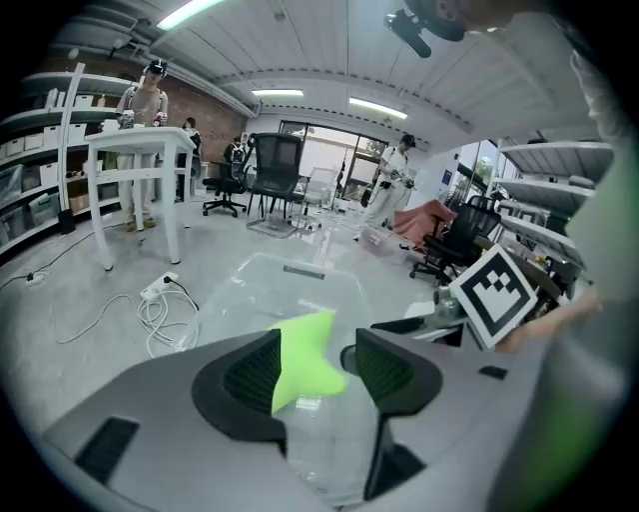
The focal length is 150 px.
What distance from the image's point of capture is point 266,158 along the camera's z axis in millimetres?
1309

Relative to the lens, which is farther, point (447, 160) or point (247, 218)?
point (447, 160)

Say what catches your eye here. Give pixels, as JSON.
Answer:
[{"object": "pillow", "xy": [305, 365]}, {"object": "white table", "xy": [140, 150]}]

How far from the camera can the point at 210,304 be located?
1.051ft

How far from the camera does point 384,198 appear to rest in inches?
78.75

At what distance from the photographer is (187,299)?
1.903 feet

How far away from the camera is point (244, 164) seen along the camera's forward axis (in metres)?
1.67

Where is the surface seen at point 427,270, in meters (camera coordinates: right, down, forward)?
(1.190, 0.135, 1.463)

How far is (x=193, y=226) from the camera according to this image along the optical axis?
1.31m

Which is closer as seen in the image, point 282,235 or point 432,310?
point 432,310

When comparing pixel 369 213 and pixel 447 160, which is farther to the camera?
pixel 447 160

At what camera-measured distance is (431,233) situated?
1.57 meters

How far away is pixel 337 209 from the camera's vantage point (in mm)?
4697

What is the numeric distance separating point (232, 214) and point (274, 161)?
1073 mm

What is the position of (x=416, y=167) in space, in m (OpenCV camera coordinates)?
(3.041, -2.868, 3.859)

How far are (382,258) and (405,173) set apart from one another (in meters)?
1.33

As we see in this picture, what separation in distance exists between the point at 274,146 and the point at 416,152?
4.85 meters

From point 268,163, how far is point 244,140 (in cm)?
455.7
